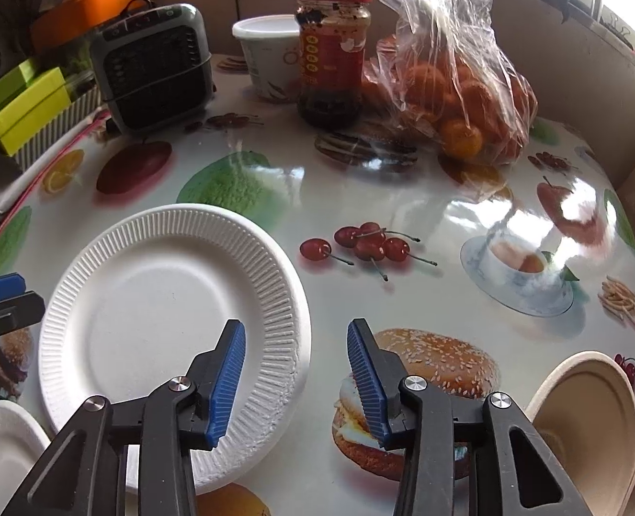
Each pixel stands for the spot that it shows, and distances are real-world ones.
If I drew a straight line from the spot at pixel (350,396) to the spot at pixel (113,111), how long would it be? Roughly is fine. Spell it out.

thirty-two centimetres

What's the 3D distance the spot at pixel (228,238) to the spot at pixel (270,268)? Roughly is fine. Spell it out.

three centimetres

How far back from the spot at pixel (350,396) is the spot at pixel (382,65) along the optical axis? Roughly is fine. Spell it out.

twelve centimetres

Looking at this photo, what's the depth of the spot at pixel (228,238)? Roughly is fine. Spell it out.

seventeen centimetres

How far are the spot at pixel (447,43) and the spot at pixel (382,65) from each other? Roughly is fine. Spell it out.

eight centimetres

